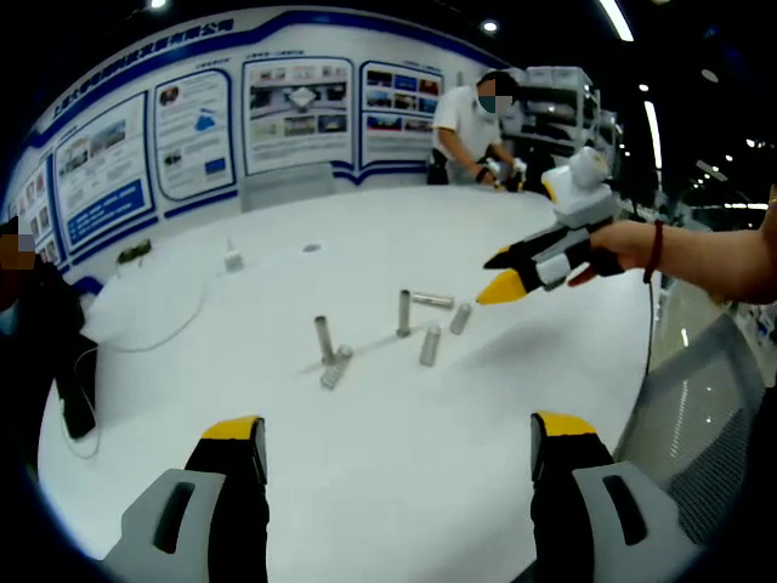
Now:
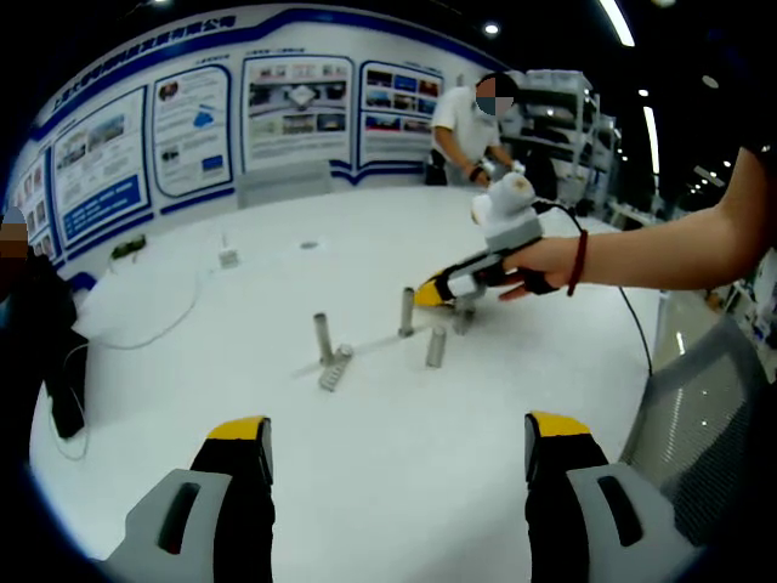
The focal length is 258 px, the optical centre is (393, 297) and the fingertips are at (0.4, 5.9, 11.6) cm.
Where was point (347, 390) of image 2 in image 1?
[348, 388]
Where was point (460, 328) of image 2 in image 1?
[456, 328]
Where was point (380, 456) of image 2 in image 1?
[377, 449]
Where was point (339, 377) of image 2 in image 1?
[339, 375]
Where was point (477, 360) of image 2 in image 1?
[473, 358]
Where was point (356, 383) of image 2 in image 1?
[356, 381]
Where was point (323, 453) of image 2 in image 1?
[323, 447]
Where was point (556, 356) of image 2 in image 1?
[554, 354]
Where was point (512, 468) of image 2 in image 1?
[514, 467]
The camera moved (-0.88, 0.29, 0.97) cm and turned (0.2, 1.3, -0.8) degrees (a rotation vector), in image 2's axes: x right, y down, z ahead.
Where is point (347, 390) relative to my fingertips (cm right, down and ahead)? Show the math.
Match in image 1: (348, 388)
Lens distortion: small
Corrected for the turn = (348, 388) rotated by (-0.2, -1.3, 0.8) degrees = (341, 389)
Parallax in x = 341 - 347 = -6 px, too small to triangulate
Depth by eye ~ 22.5 cm
Right of the camera ~ -4.2 cm
Down from the camera ~ 8.6 cm
From the fingertips = (right, down, depth) - fingertips = (-4.2, 8.6, 22.5) - (0.4, 5.9, 11.6) = (-4.6, 2.7, 10.9) cm
Between the fingers? no
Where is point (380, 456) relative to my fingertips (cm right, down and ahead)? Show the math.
Match in image 1: (377, 449)
Lens distortion: too large to triangulate
Depth by eye ~ 17.1 cm
Right of the camera ~ -1.0 cm
Down from the camera ~ 12.2 cm
From the fingertips = (right, down, depth) - fingertips = (-1.0, 12.2, 17.1) - (0.4, 5.9, 11.6) = (-1.4, 6.3, 5.5) cm
Between the fingers? no
